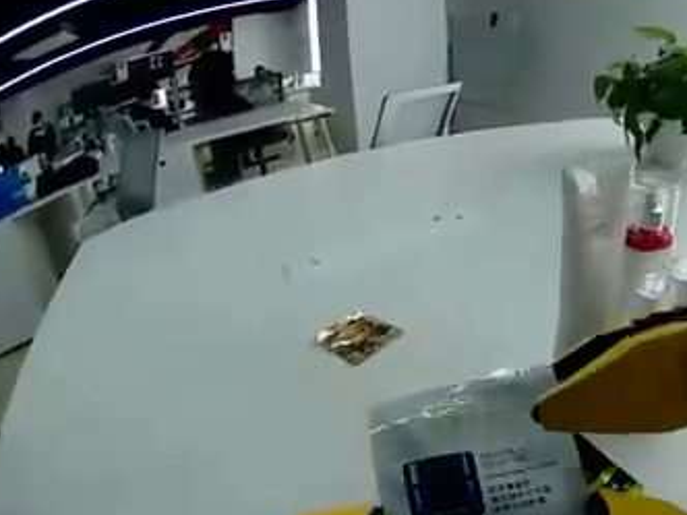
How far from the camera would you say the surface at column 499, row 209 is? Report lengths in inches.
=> 26.1 inches
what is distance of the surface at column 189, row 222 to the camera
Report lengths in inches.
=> 35.0 inches
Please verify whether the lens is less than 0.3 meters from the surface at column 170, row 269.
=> no
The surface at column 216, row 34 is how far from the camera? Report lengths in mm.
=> 4899 millimeters
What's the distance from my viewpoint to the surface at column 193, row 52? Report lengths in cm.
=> 459.0 centimeters
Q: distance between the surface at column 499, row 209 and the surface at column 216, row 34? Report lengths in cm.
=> 542.1 centimeters
